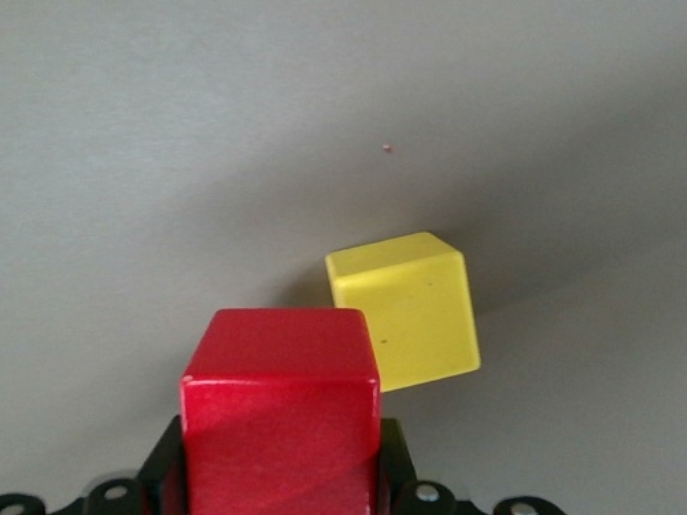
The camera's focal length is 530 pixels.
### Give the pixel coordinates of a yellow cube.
(405,311)

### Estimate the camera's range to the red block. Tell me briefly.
The red block has a depth from the camera of 13.4 centimetres.

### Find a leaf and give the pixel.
There isn't a leaf in this view.

